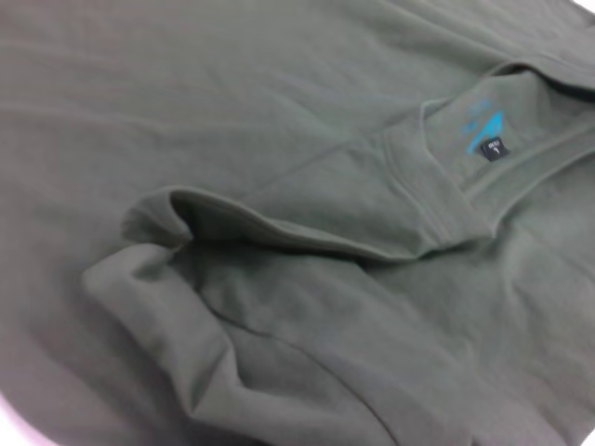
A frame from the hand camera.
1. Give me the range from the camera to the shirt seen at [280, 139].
Approx. 33.5cm
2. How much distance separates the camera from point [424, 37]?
Approx. 41.0cm
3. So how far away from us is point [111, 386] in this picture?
Approx. 23.9cm
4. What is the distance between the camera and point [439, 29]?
Approx. 41.6cm
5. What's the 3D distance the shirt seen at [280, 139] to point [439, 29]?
Approx. 16.8cm
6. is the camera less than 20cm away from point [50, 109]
No
